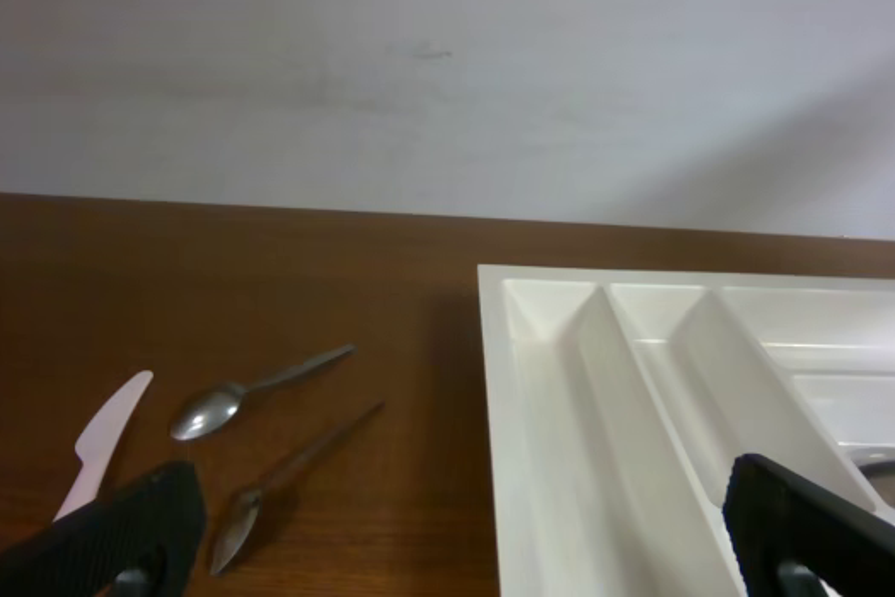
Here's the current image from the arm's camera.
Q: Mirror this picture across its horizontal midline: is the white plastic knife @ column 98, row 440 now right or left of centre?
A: Left.
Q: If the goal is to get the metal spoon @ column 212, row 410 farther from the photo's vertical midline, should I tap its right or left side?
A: Right.
